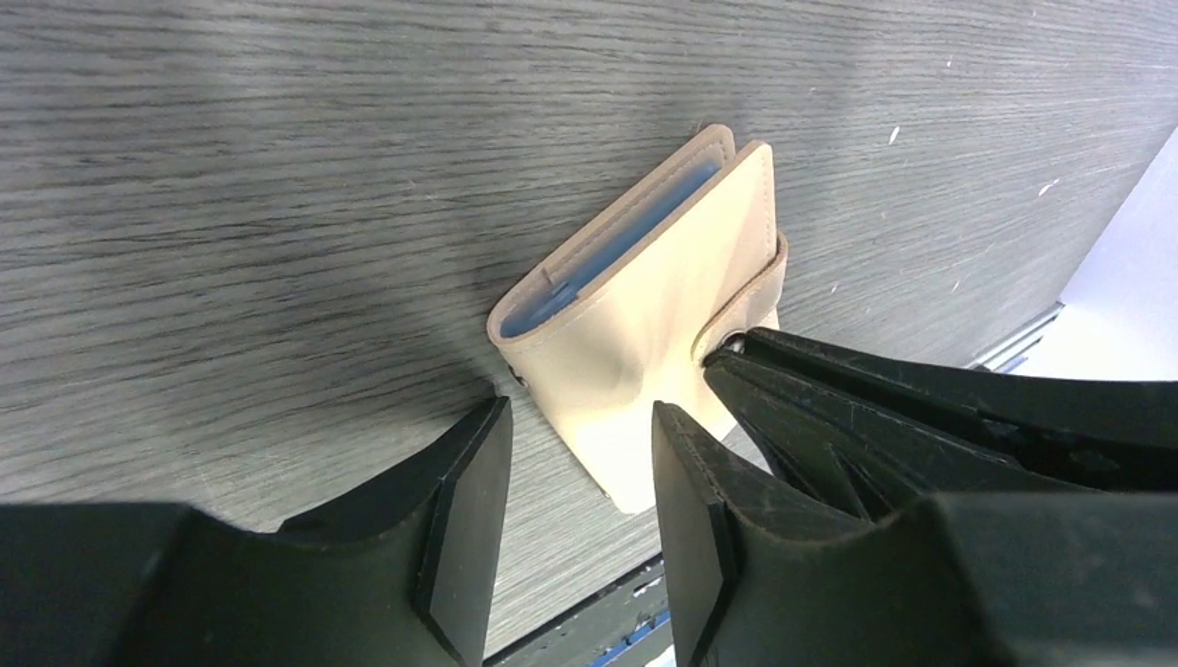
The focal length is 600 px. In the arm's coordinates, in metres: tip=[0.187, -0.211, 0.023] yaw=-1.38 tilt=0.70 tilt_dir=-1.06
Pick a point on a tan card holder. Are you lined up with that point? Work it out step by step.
Tan card holder: at (607, 325)
Where the gripper would land if it went straight down: (576, 409)
Offset right in the image ≈ 0.007 m
Offset up in the image ≈ 0.025 m
Image right, in the arm's axes = (cos(yaw), sin(yaw)) = (cos(-1.38), sin(-1.38)) = (0.190, -0.982)
Image up, in the arm's axes = (-sin(yaw), cos(yaw)) = (0.982, 0.190)
Move = offset right · image right + offset up · image up = 0.007 · (0.190, -0.982) + 0.025 · (0.982, 0.190) = (0.026, -0.002) m
Goal = tip + move = (0.187, -0.211) + (0.026, -0.002) = (0.213, -0.213) m
Distance to move = √(0.026² + (-0.002)²) = 0.026 m
Lined up (within 0.02 m)? 0.026 ≥ 0.02, so no
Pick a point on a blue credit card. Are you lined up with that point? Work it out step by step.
Blue credit card: at (561, 295)
Where the gripper would land if it went straight down: (576, 409)
Offset right in the image ≈ 0.003 m
Offset up in the image ≈ 0.029 m
Image right, in the arm's axes = (cos(yaw), sin(yaw)) = (cos(-1.38), sin(-1.38)) = (0.190, -0.982)
Image up, in the arm's axes = (-sin(yaw), cos(yaw)) = (0.982, 0.190)
Move = offset right · image right + offset up · image up = 0.003 · (0.190, -0.982) + 0.029 · (0.982, 0.190) = (0.029, 0.003) m
Goal = tip + move = (0.187, -0.211) + (0.029, 0.003) = (0.216, -0.208) m
Distance to move = √(0.029² + 0.003²) = 0.029 m
Lined up (within 0.02 m)? 0.029 ≥ 0.02, so no
